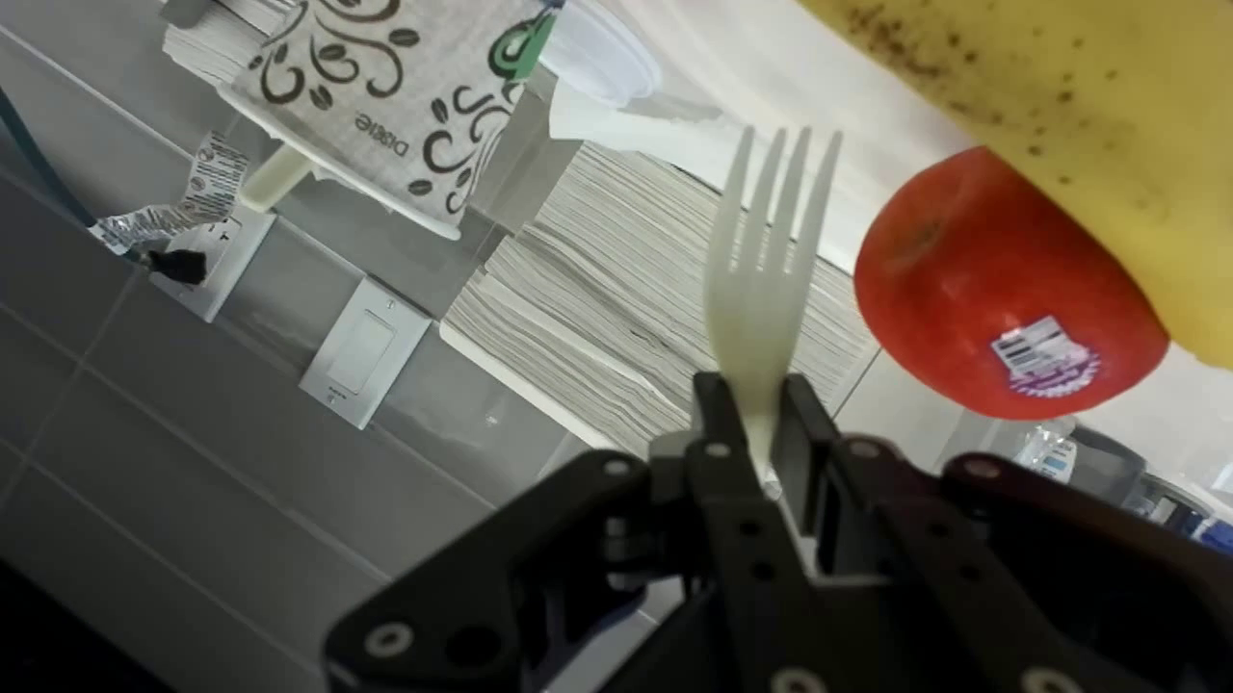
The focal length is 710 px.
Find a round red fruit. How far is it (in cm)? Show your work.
Position in the image: (1002, 290)
Endpoints: (885, 206), (1109, 399)
Size in pixels = sqrt((1109 - 885)^2 + (399 - 206)^2) = 296 px
Real size: about 7.5 cm
Distance = focal length * real size / size in pixels = 710 * 7.5 / 296 = 18.0 cm
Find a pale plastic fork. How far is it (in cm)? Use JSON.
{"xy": [761, 280], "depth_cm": 16.7}
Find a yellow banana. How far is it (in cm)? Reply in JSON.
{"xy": [1079, 115], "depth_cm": 11.8}
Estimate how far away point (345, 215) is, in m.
0.613
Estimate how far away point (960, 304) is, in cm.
17.3
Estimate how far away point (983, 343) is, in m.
0.173
